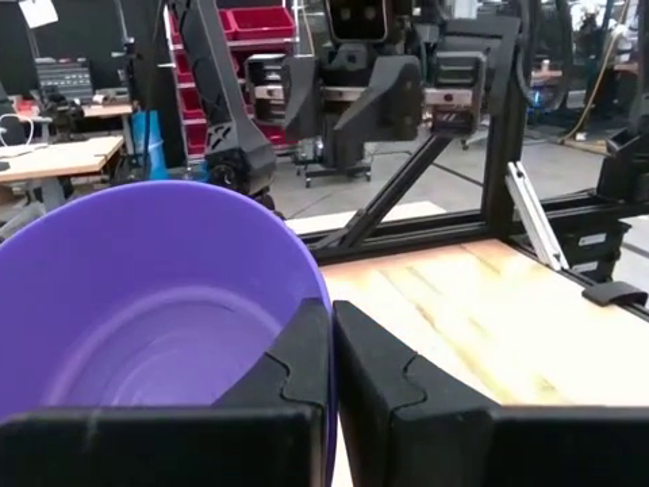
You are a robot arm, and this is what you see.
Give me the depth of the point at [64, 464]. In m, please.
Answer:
About 0.033 m
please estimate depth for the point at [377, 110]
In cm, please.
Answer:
About 30.5 cm
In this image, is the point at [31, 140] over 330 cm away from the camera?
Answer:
No
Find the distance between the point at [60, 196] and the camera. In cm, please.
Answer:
About 197.9 cm
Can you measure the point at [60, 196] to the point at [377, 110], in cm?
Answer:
About 212.2 cm
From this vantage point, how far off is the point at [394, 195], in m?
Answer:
About 0.564 m
